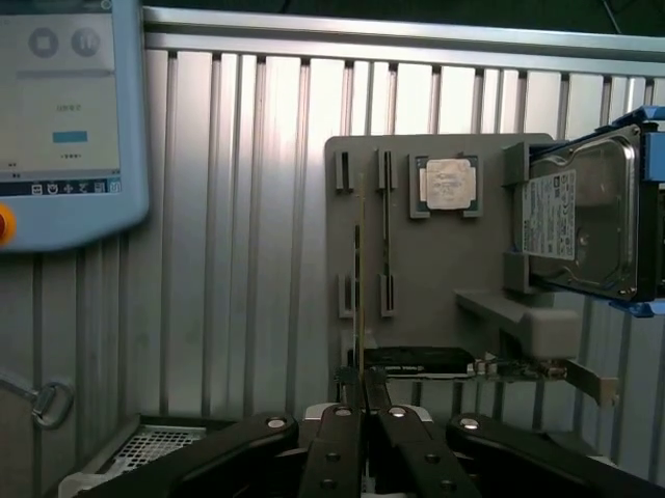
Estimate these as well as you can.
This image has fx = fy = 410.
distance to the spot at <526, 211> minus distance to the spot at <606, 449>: -0.052 metres
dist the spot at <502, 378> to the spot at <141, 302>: 0.315 metres
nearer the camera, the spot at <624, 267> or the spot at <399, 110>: The spot at <624, 267>
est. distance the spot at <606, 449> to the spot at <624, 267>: 0.262 metres
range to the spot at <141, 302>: 0.376 metres
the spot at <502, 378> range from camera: 0.304 metres
